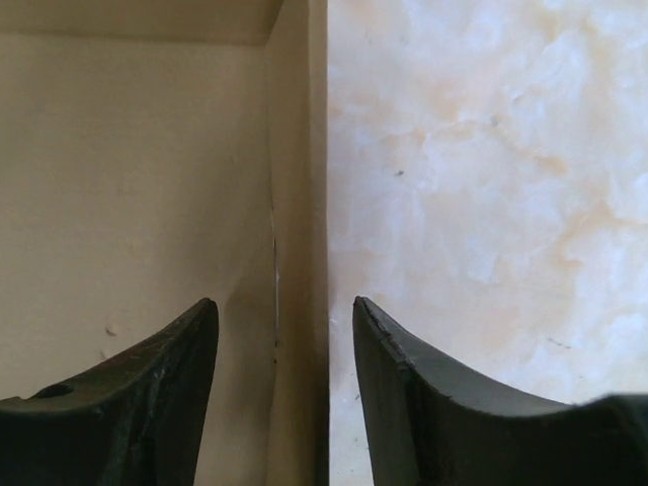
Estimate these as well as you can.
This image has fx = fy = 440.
Tell me if point 582,117 is nearer to the camera than 4.9 inches. no
Who's farther from the camera here, point 339,176 or point 370,343? point 339,176
What's the distance to point 622,124 from the camera position? No need to be exact. Say it as you would aloud. eight inches
I'd like the distance from the camera to point 252,376. No need to be exact. Say it as you would aloud. seven inches
Distance of point 496,216 from the lens? No need to be exact. Say it as you would aloud. seven inches
distance point 622,124 and point 496,216
No need to be exact. Say it as you would aloud. three inches
Taking depth into account, what's the distance between point 252,376 and point 370,343? No need to be exact. Say it as you would aloud. three inches
